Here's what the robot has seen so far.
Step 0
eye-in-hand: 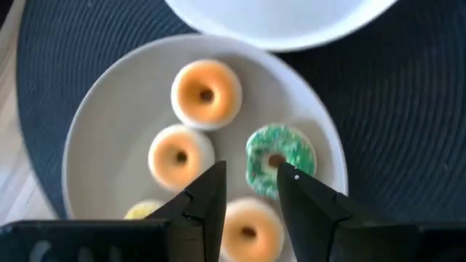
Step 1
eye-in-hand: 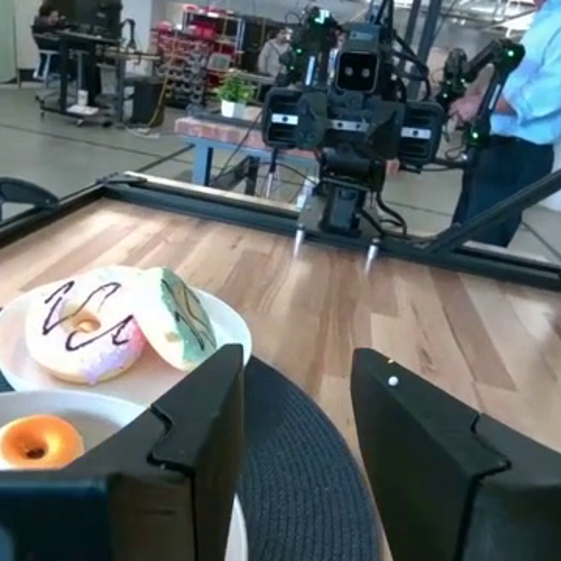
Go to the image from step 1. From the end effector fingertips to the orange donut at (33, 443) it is 22.1 cm.
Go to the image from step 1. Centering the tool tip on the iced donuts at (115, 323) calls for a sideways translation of 11.7 cm left.
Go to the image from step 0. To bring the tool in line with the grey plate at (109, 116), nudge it left.
